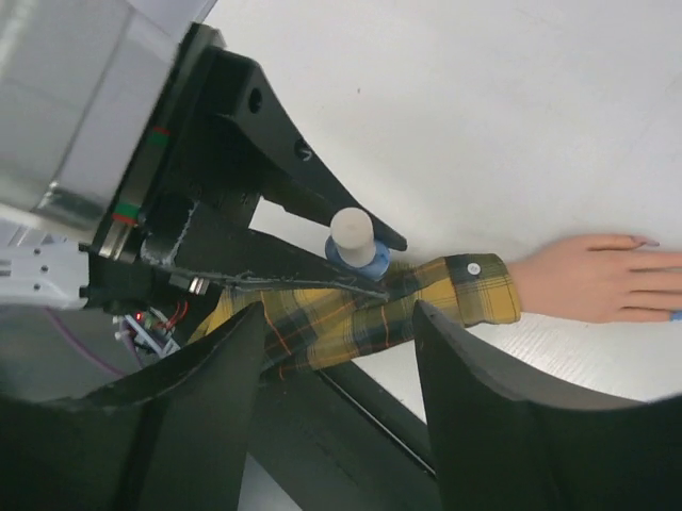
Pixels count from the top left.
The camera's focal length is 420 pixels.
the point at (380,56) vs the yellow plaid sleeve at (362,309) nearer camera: yellow plaid sleeve at (362,309)
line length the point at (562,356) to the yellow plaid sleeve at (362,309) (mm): 206
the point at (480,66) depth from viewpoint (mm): 483
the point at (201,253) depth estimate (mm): 127
